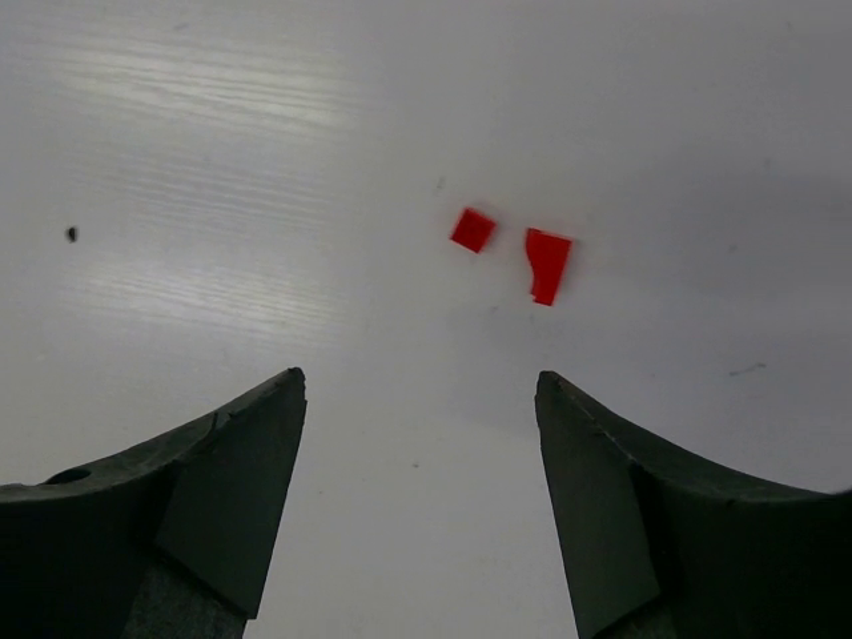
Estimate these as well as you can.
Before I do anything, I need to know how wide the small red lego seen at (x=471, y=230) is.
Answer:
Approx. 1.7 cm.
